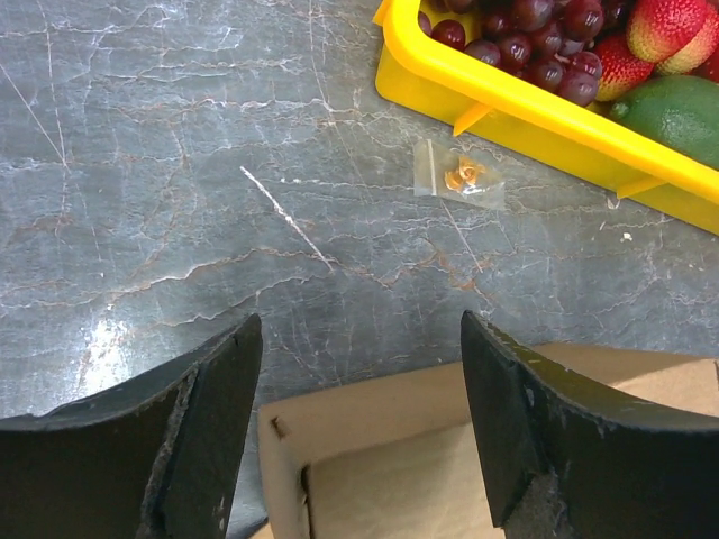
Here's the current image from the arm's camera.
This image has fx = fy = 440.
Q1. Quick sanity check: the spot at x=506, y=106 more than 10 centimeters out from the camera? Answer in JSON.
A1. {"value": true}

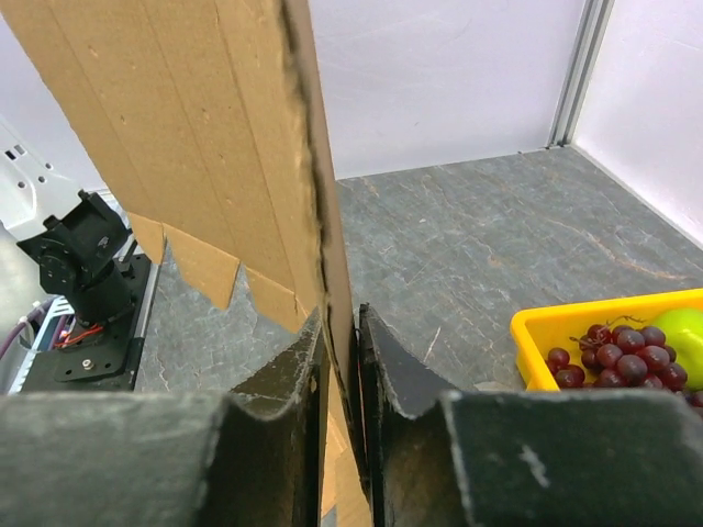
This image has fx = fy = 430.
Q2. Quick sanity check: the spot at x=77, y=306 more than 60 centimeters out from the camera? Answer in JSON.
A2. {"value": false}

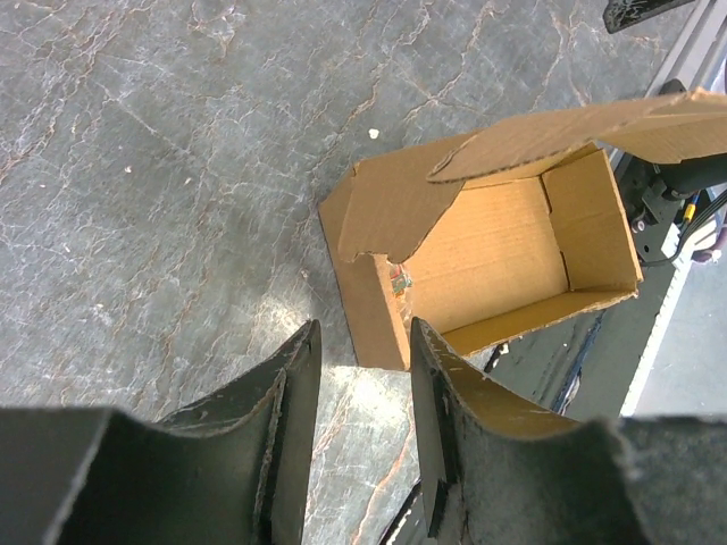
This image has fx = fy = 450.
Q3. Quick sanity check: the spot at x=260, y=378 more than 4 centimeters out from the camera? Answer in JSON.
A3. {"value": true}

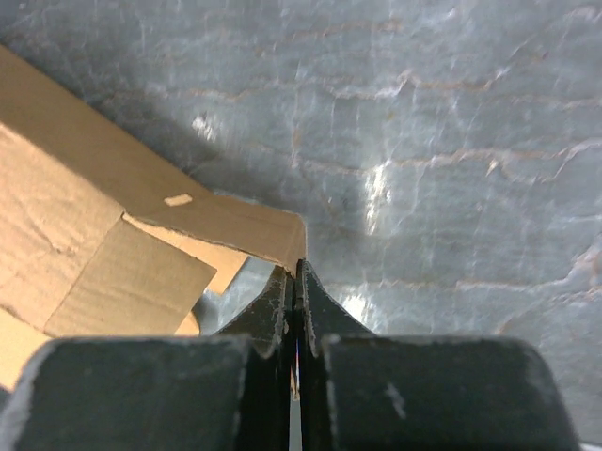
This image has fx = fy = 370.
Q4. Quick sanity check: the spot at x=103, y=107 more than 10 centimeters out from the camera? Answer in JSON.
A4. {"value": true}

